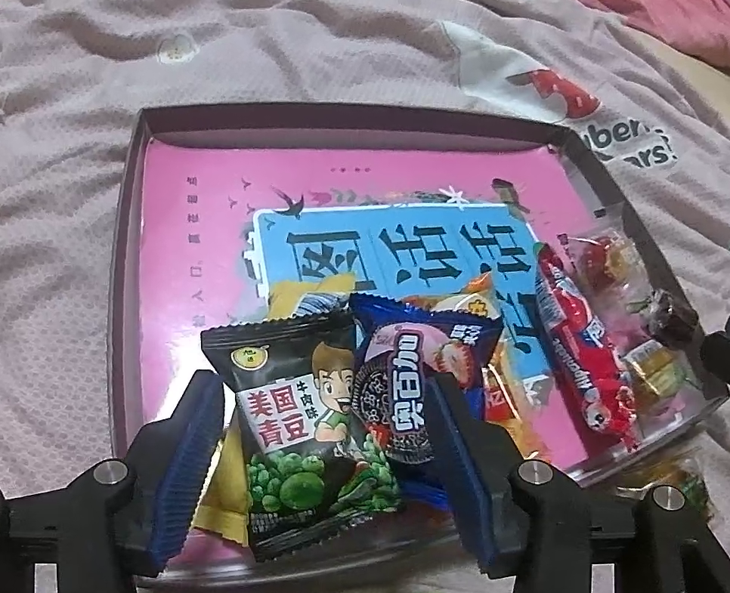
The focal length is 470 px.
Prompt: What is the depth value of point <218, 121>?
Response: 23.8 cm

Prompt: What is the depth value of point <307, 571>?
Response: 12.4 cm

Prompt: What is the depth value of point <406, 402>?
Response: 15.7 cm

